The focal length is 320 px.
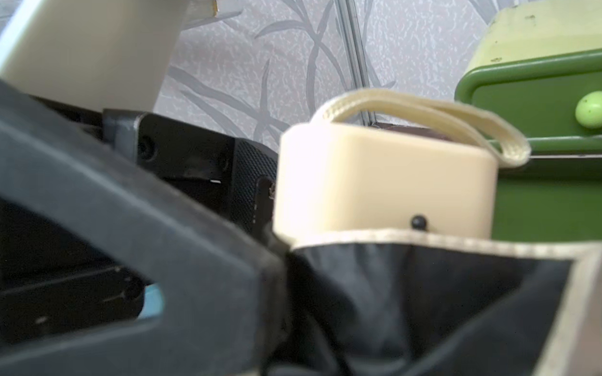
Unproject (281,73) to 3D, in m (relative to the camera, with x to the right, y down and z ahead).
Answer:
(-0.040, -0.241, 0.782)

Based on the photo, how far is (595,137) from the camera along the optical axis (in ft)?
0.754

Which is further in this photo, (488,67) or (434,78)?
(434,78)

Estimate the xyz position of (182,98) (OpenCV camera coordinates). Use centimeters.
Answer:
(-22.5, -16.0, 68.9)

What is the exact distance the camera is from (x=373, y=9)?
77.0 centimetres

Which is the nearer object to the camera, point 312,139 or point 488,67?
point 312,139

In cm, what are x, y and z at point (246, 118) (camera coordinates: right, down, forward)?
(-11.5, -14.1, 76.0)

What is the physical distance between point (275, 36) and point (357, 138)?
2.500ft

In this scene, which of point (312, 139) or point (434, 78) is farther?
point (434, 78)

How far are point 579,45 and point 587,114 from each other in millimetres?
47

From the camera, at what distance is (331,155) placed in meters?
0.062

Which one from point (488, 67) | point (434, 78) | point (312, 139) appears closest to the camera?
point (312, 139)

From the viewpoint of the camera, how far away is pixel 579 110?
220mm

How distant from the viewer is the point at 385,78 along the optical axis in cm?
82.7

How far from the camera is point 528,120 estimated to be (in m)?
0.250

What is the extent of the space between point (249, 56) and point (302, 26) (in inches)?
5.87

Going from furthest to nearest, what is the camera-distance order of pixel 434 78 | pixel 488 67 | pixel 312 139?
1. pixel 434 78
2. pixel 488 67
3. pixel 312 139

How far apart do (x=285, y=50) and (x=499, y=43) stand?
562 mm

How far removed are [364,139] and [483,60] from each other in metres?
0.262

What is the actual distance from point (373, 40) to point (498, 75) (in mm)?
615

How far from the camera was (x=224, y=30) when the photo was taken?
0.704m

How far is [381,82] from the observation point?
0.849 meters

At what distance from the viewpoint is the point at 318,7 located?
79.9cm
